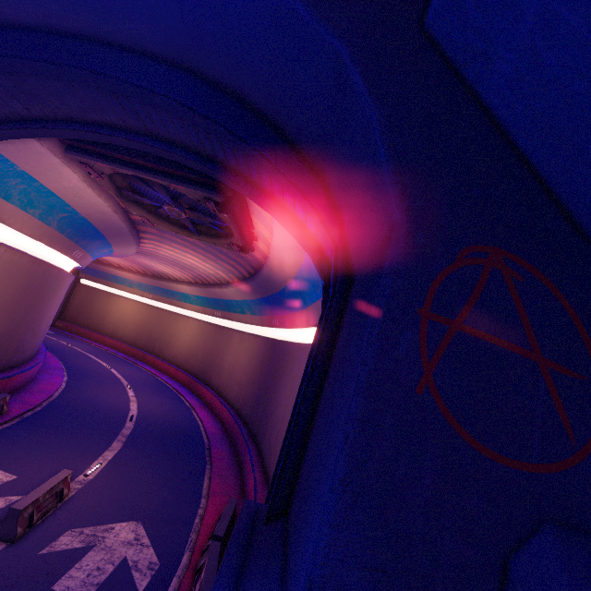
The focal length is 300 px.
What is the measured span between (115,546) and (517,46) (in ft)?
45.2

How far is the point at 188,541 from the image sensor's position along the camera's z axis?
33.0ft

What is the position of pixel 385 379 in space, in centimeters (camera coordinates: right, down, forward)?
(77, 73, 254)

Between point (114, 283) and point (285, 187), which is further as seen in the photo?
point (114, 283)

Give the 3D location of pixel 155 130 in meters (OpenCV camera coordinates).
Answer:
(-3.83, -4.51, 8.09)

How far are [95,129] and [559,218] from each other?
10.8 m

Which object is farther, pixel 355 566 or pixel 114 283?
pixel 114 283

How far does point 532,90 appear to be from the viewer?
8.61ft

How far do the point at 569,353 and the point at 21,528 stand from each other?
12842 millimetres

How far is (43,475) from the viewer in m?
11.1

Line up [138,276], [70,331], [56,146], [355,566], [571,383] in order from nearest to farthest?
[355,566]
[571,383]
[56,146]
[138,276]
[70,331]

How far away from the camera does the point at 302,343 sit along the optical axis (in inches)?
596

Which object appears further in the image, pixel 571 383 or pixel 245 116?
pixel 245 116

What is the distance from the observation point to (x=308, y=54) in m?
3.82

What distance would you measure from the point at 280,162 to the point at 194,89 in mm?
2546

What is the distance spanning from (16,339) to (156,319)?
2621cm

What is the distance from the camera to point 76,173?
11430 millimetres

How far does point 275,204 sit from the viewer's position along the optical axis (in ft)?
26.2

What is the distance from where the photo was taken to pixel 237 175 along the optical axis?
8.17 m

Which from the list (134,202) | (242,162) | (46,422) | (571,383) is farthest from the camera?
(46,422)

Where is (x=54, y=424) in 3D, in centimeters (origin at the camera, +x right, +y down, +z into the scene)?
(-1246, 664, 1524)

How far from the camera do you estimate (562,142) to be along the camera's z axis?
2.60m

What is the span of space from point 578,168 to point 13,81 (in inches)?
452
